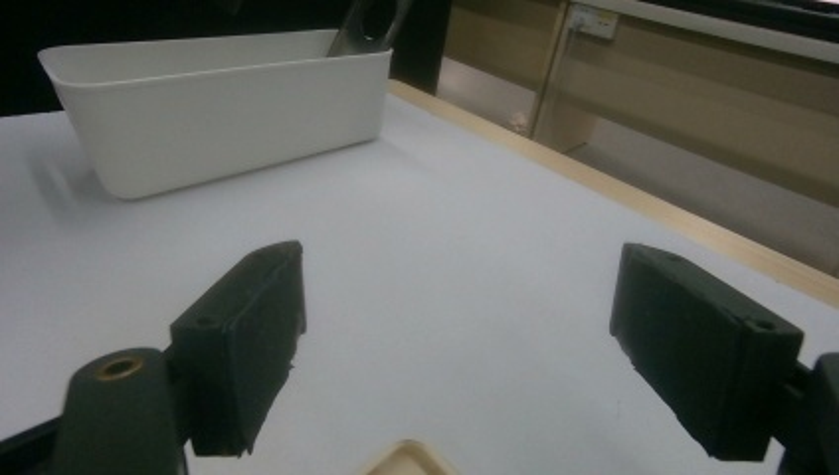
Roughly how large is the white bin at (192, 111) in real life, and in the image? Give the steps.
Real size: about 25.5 cm
Edge pixels: (72, 123), (382, 104)
Size in the image = sqrt((382 - 72)^2 + (123 - 104)^2) = 311 px
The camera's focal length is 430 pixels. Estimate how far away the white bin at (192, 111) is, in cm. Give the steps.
Depth = focal length * real size / size in the image = 430 * 25.5 / 311 = 35.3 cm
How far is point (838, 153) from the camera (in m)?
1.20
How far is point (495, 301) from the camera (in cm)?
29.2
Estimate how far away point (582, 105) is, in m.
1.69
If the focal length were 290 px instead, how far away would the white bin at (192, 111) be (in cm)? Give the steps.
Depth = focal length * real size / size in the image = 290 * 25.5 / 311 = 23.8 cm
